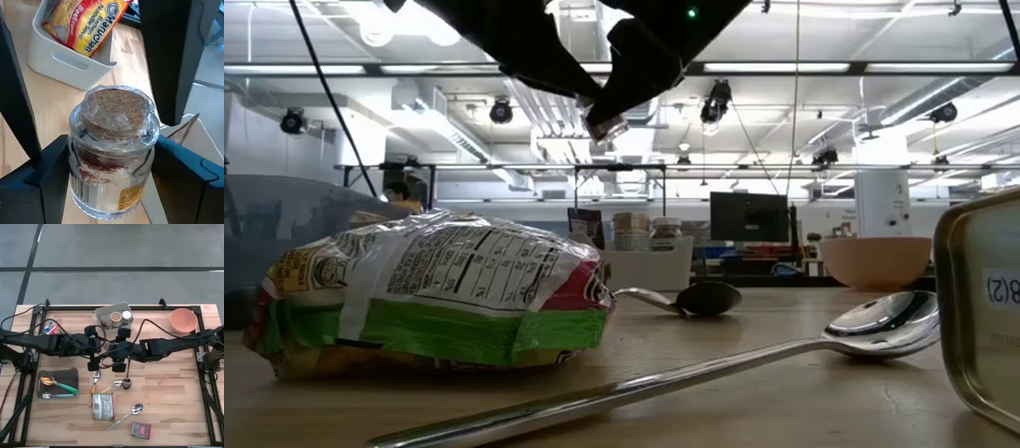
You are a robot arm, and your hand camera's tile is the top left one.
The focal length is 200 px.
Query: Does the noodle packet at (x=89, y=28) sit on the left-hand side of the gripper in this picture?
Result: yes
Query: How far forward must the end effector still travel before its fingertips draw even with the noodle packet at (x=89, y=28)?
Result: 11in
